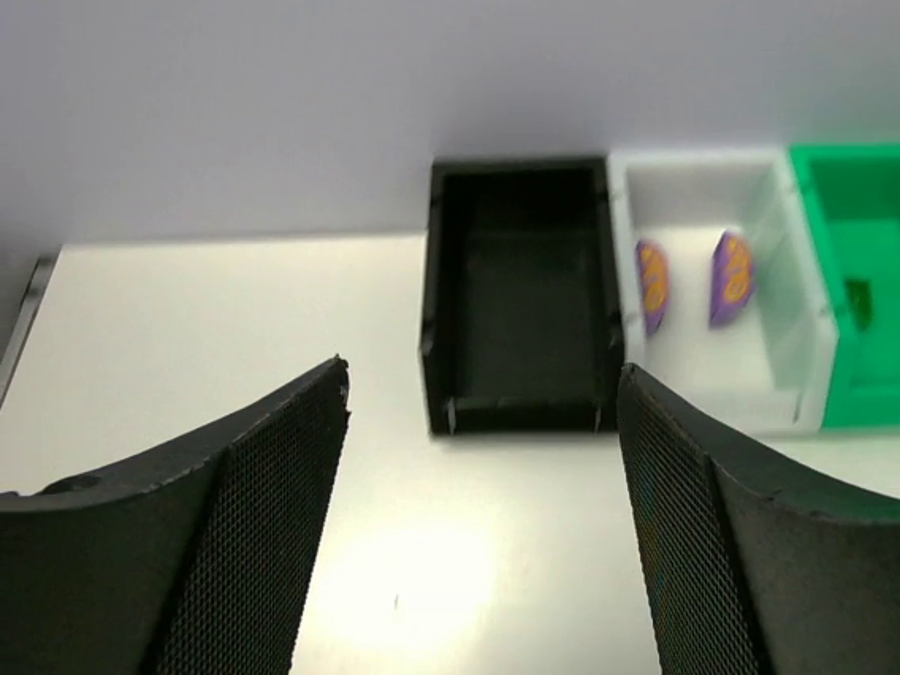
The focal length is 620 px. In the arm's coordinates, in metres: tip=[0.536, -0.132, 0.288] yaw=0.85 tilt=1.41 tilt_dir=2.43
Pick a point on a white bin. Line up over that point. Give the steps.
White bin: at (697, 184)
Where the gripper would land: (517, 548)
Offset right in the image ≈ 0.129 m
Offset up in the image ≈ 0.233 m
Image right, in the arm's axes = (cos(yaw), sin(yaw)) = (cos(0.85), sin(0.85)) = (0.660, 0.751)
Image up, in the arm's axes = (-sin(yaw), cos(yaw)) = (-0.751, 0.660)
Move = offset right × image right + offset up × image up = 0.129 × (0.660, 0.751) + 0.233 × (-0.751, 0.660) = (-0.090, 0.251) m
Target = tip + move = (0.536, -0.132) + (-0.090, 0.251) = (0.446, 0.119) m
Length of the move = √((-0.090)² + 0.251²) = 0.267 m
Lined up already (within 0.02 m)? 0.267 ≥ 0.02, so no
